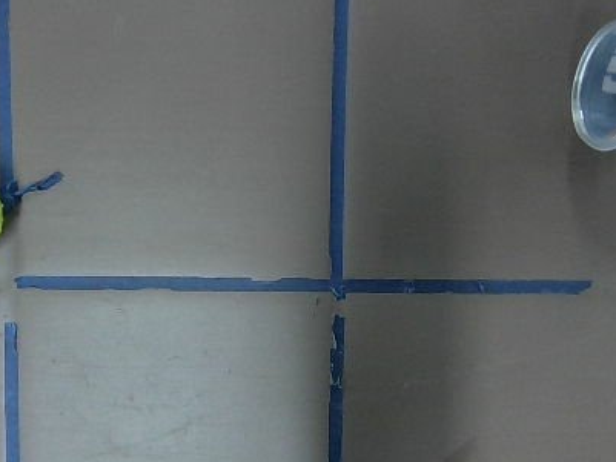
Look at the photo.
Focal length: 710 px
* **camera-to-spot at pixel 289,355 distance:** 52.1 cm.
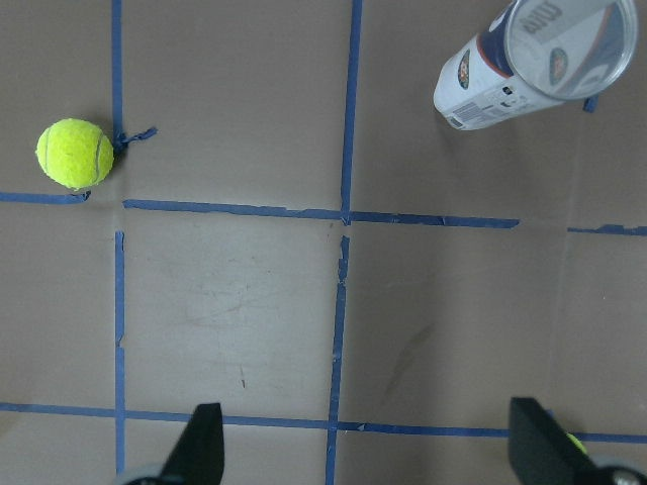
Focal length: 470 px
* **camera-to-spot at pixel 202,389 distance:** 52.8 cm.
